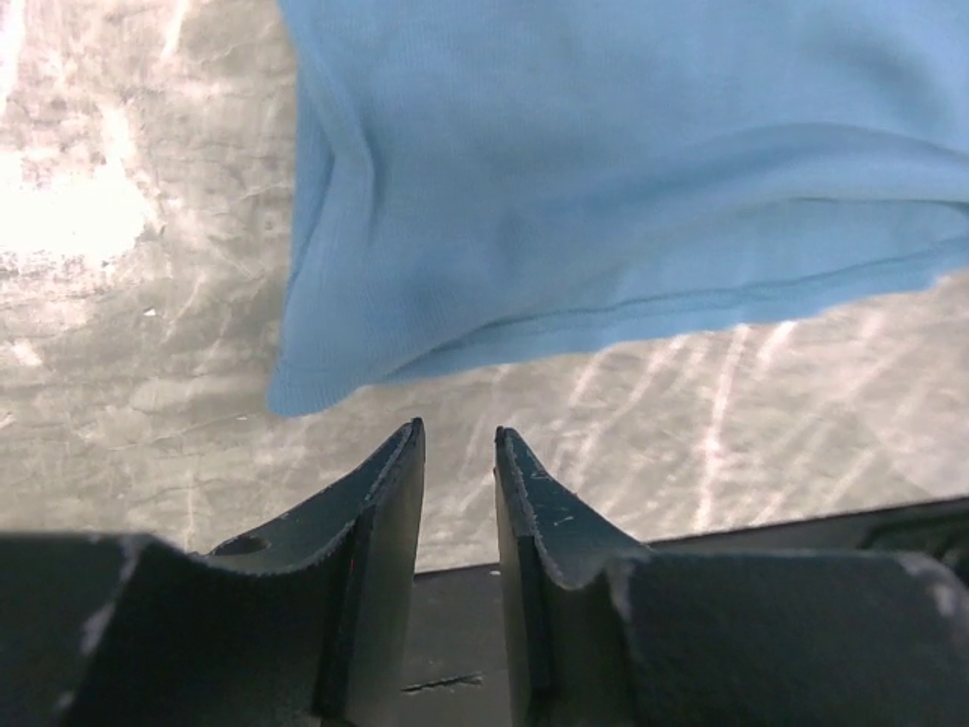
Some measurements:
Operator: Compute the lateral displacement of the teal cloth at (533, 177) from the center of the fingertips. Round it.
Robot: 2 cm to the right.
Operator: How deep is the teal cloth relative to the fingertips, in the gripper's pointing direction? Round it.
Robot: 9 cm.
